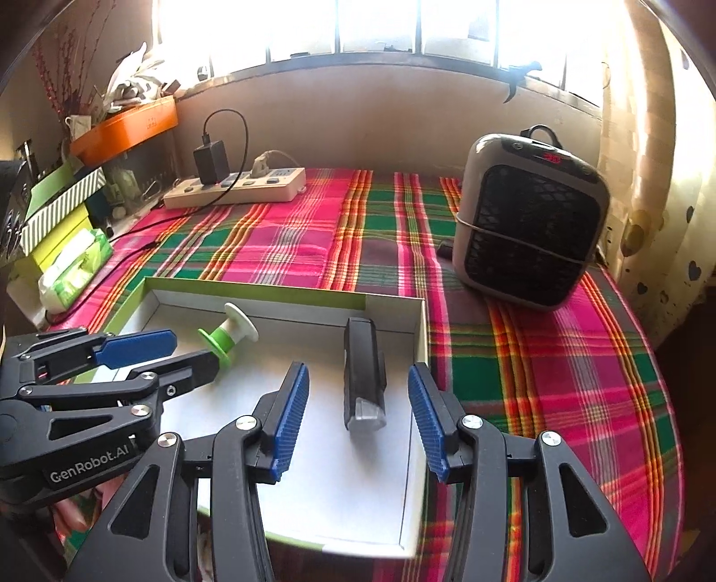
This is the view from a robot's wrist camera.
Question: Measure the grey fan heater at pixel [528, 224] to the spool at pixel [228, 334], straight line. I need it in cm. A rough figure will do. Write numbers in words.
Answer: Twenty-two centimetres.

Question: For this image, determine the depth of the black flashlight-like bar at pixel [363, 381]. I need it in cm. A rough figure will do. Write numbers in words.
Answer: Fourteen centimetres.

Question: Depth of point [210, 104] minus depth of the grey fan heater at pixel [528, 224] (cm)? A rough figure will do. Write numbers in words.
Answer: Twenty-five centimetres.

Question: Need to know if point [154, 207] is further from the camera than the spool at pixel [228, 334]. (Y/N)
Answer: Y.

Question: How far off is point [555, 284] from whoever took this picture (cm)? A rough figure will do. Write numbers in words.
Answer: Seventeen centimetres.

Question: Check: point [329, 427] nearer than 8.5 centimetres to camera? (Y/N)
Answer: N.

